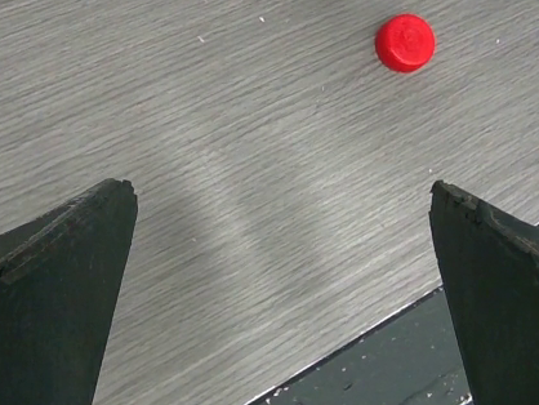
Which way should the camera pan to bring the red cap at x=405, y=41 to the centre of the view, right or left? Right
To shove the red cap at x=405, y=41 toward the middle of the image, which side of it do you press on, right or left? Right
